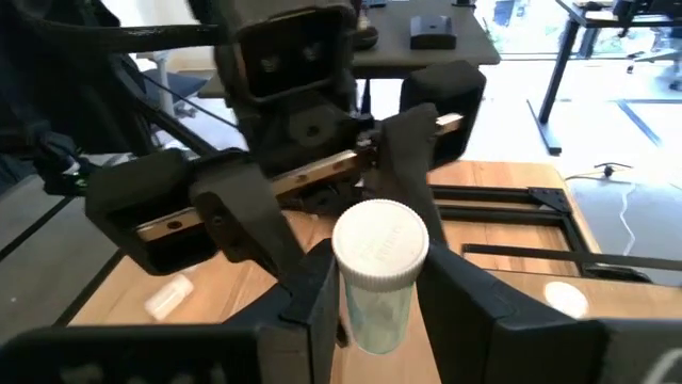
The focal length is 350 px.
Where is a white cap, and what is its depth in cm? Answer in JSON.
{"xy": [379, 235], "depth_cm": 9.2}
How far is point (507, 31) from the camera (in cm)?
314.8
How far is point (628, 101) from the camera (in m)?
2.594
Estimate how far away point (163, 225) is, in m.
0.144
